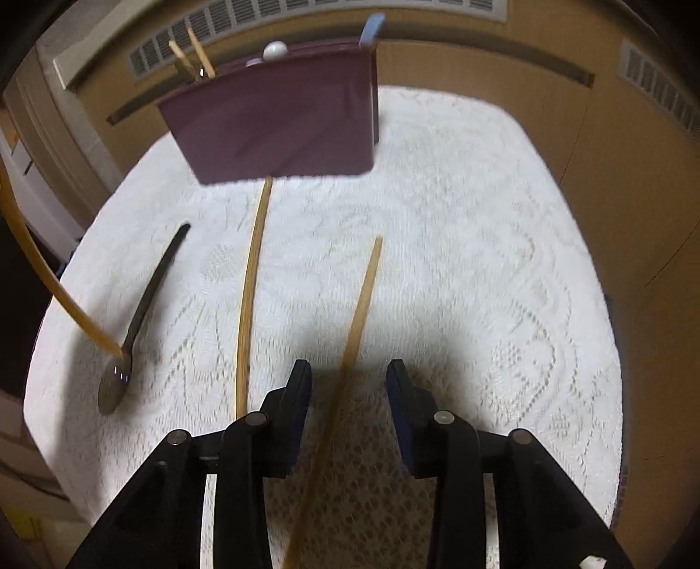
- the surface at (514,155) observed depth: 20 centimeters
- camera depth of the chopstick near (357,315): 14 centimeters
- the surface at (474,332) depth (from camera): 13 centimeters
